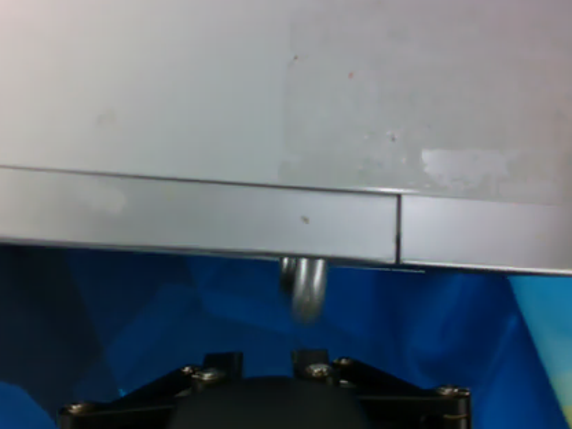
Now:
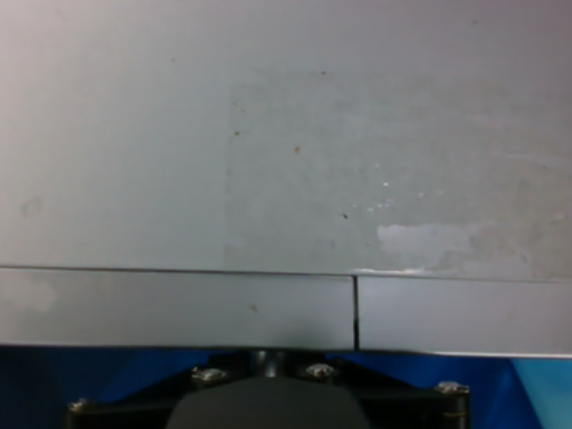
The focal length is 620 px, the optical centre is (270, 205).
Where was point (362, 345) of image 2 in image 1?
[403, 258]
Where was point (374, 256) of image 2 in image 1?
[418, 177]
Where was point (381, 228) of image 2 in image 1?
[425, 152]
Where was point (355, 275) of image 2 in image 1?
[399, 194]
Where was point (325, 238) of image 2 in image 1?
[372, 159]
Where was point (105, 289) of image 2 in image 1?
[169, 197]
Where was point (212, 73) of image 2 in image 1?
[272, 0]
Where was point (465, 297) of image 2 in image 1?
[499, 217]
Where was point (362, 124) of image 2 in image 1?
[411, 53]
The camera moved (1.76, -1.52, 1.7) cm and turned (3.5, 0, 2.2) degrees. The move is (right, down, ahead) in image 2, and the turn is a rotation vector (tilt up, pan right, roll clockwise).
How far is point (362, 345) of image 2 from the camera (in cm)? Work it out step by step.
Same point in image 1: (403, 258)
Lens distortion: small
Without the rotation = (403, 258) rotated by (-3.5, 0, -2.2) degrees = (407, 291)
Shift in y = 291 − 345 = -54 px
Pixels from centre = 291 − 205 = 86 px
Depth = (focal length × move down − pixels from centre × move ahead) / shift = (620 × (-1.52) − 86 × 1.7) / (-54) = (-942.4 − 146.2) / (-54) = -1088.6 / (-54) = 20.2 cm
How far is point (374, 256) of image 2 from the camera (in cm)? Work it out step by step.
Same point in image 1: (418, 177)
Lens distortion: small
Without the rotation = (418, 177) rotated by (-3.5, 0, -2.2) degrees = (417, 209)
Shift in y = 209 − 256 = -47 px
Pixels from centre = 209 − 205 = 4 px
Depth = (focal length × move down − pixels from centre × move ahead) / shift = (620 × (-1.52) − 4 × 1.7) / (-47) = (-942.4 − 6.8) / (-47) = -949.2 / (-47) = 20.2 cm
